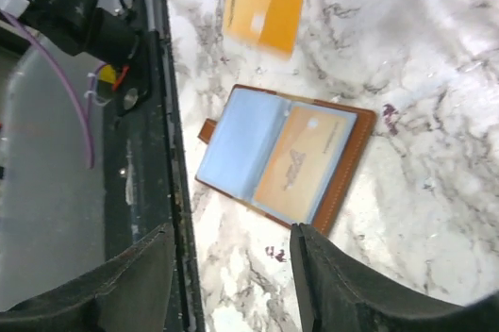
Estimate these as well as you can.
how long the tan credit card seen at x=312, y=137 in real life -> 8.8 cm
